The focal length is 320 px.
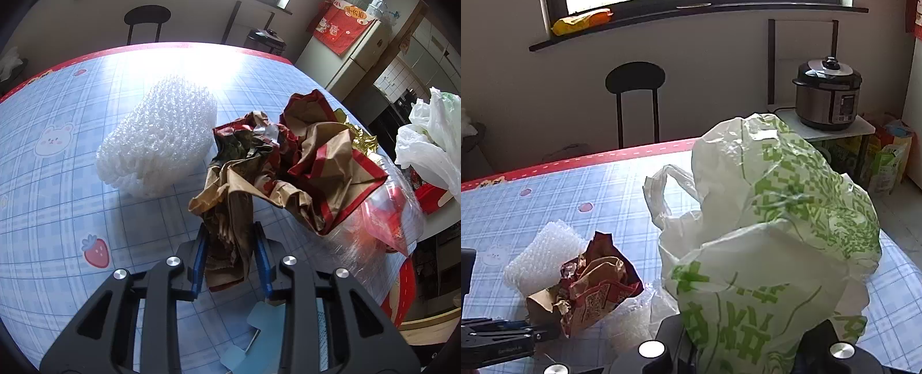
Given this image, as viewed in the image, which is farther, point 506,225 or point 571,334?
point 506,225

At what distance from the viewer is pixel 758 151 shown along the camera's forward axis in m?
0.110

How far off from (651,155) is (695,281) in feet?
1.882

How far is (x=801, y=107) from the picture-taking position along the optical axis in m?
1.262

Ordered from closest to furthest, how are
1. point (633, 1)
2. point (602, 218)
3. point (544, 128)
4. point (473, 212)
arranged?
1. point (602, 218)
2. point (473, 212)
3. point (633, 1)
4. point (544, 128)

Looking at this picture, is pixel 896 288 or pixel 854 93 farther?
pixel 854 93

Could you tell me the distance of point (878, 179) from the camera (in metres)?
1.437

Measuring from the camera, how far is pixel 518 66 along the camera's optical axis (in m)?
1.198

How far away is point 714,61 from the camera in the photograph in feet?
4.522

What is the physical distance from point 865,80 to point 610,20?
52.86 inches

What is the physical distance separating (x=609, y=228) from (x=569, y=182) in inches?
7.49

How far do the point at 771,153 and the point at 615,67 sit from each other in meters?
1.352

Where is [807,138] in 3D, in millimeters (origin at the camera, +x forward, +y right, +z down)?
(1213, 460, -202)

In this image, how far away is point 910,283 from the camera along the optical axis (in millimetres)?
280

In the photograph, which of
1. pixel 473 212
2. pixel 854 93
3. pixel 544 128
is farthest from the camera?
pixel 544 128

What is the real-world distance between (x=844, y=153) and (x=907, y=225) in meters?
0.505

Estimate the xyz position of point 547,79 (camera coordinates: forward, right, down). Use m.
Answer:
(1.265, -0.651, -0.475)

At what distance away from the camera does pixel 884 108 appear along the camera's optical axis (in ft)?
5.278

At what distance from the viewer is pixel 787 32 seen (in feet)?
4.365

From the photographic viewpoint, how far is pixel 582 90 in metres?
1.331

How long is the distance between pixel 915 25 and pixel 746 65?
93.1cm

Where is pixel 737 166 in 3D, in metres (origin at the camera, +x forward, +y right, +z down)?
(0.112, 0.016, -0.007)

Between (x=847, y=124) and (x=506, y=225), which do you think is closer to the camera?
(x=506, y=225)
